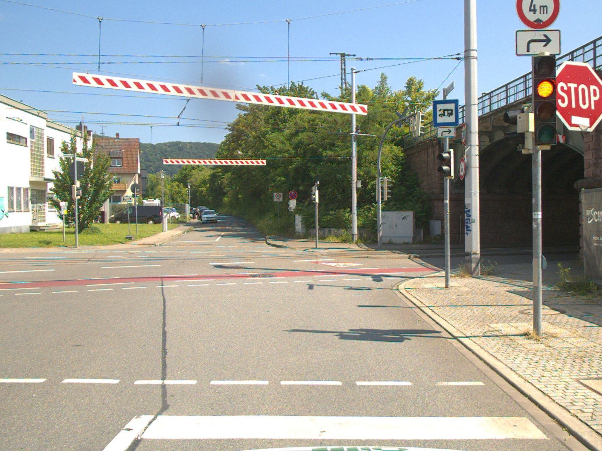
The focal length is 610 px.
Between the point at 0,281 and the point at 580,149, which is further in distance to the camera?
the point at 580,149

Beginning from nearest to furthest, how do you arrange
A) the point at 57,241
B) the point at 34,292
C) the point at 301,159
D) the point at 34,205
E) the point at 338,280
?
the point at 34,292 → the point at 338,280 → the point at 57,241 → the point at 301,159 → the point at 34,205

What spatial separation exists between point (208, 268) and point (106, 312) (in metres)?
8.20

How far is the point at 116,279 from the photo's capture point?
15.4m

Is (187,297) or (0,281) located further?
(0,281)

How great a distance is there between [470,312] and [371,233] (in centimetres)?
2528

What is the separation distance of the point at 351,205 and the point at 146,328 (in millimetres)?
29541

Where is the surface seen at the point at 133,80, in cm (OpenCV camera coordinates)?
(-371, -305, 1360)

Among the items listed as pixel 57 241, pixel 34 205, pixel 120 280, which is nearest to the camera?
pixel 120 280

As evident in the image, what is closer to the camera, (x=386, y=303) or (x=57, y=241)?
(x=386, y=303)

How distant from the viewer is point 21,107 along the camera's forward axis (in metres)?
41.2

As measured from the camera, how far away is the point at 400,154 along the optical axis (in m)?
37.1

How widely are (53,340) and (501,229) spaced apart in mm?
30845

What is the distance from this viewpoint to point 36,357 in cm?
683

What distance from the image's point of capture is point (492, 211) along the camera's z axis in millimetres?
34658

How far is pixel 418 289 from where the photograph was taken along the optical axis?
44.5 ft

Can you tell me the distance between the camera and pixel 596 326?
8290 millimetres

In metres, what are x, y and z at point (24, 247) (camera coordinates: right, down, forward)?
(-13.20, 1.02, 29.63)

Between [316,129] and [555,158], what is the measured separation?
558 inches

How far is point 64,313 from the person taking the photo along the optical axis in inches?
398

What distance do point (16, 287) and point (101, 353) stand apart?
788cm

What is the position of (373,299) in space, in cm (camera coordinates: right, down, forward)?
(145, 142, 1213)

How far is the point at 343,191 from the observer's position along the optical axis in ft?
131
